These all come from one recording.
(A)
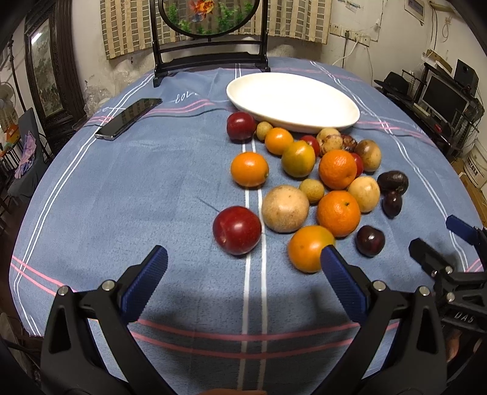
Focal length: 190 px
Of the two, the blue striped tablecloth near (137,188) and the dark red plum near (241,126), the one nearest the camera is the blue striped tablecloth.
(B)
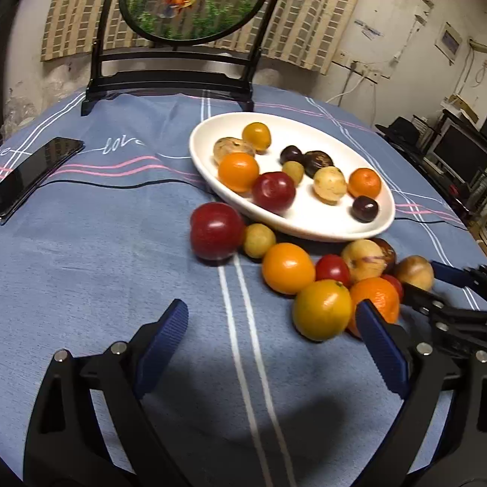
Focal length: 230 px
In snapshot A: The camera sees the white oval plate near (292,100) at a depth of 13.3 in.
